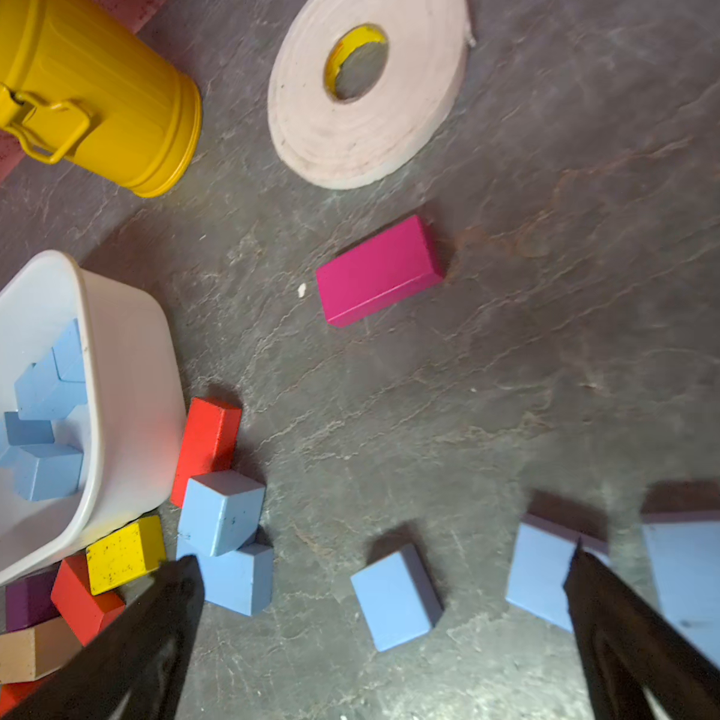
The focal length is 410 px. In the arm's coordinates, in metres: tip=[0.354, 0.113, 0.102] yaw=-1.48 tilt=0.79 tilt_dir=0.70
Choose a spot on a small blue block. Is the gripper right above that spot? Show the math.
Small blue block: at (396, 599)
Where the gripper would land: (487, 512)
Error right in the picture ≈ -0.035 m
Error up in the picture ≈ -0.034 m
Picture right, in the arm's axes = (cos(yaw), sin(yaw)) = (cos(-1.48), sin(-1.48)) = (0.091, -0.996)
Picture up, in the arm's axes = (-sin(yaw), cos(yaw)) = (0.996, 0.091)
Move = error right · picture right + error up · picture up = -0.035 · (0.091, -0.996) + (-0.034) · (0.996, 0.091) = (-0.037, 0.032) m
Goal = tip + move = (0.354, 0.113) + (-0.037, 0.032) = (0.317, 0.145) m
Length of the move = √((-0.037)² + 0.032²) = 0.049 m
Lined up (within 0.02 m)? 0.049 ≥ 0.02, so no
